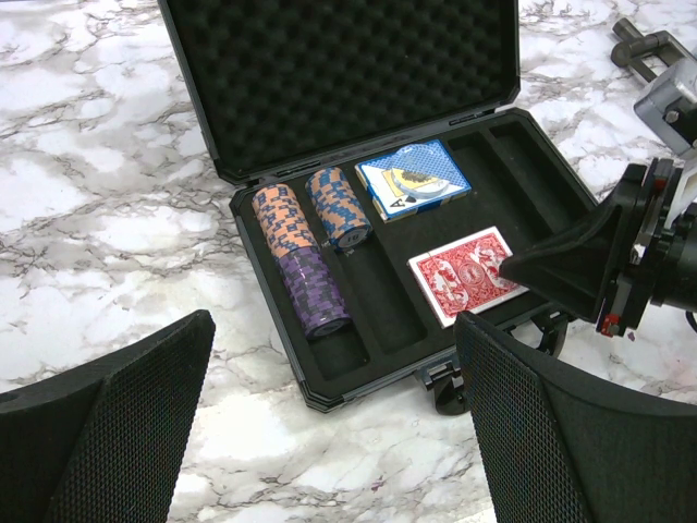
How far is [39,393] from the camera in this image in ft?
0.259

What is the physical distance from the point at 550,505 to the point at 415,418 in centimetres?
30.9

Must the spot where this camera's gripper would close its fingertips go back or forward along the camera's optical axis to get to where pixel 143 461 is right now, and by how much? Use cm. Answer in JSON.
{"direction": "back", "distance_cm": 5.0}

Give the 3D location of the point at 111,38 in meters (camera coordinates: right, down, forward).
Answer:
(-0.293, -0.279, 0.514)

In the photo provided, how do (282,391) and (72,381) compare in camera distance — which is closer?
(72,381)

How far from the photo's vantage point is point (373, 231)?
0.384 metres

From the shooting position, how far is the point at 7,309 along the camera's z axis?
37.7cm

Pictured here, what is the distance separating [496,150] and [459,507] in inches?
13.14

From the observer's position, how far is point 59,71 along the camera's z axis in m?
0.487

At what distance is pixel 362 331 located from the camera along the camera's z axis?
34.2 cm

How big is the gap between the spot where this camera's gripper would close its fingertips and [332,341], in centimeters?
21.1

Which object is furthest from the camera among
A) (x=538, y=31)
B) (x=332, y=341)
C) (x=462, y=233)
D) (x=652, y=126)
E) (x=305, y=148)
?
(x=538, y=31)

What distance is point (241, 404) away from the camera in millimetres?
366

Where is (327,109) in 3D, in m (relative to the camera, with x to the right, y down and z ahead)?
(-0.024, -0.153, 0.413)

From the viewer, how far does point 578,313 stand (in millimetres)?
306

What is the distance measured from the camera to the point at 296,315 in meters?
0.342

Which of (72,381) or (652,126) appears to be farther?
(652,126)

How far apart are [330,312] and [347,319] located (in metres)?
0.019

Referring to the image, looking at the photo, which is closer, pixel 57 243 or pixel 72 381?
pixel 72 381

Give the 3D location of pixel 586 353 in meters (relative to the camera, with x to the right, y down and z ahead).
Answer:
(0.230, 0.085, 0.415)

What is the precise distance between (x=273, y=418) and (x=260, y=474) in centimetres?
4.4

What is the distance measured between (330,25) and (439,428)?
1.233ft

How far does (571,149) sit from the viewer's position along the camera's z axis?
1.694 feet

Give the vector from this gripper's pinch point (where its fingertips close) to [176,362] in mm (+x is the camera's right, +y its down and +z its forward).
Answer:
(-42, 8, -31)

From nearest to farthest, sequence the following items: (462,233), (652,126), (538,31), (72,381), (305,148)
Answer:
(72,381), (652,126), (462,233), (305,148), (538,31)

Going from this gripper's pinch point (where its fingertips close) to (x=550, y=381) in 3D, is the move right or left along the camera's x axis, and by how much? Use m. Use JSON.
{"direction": "right", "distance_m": 0.047}

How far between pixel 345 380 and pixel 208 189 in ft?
0.828
